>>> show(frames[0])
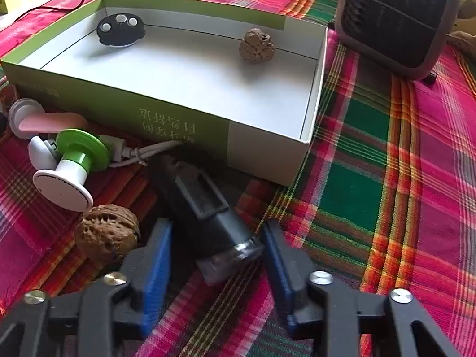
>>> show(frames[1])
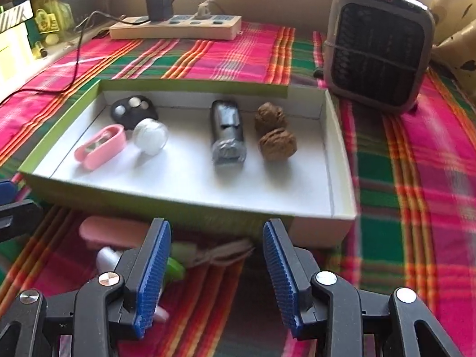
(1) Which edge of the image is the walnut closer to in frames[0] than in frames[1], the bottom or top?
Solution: top
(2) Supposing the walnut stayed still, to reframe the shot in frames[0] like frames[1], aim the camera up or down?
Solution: up
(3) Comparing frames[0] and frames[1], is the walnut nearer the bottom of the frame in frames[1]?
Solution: yes
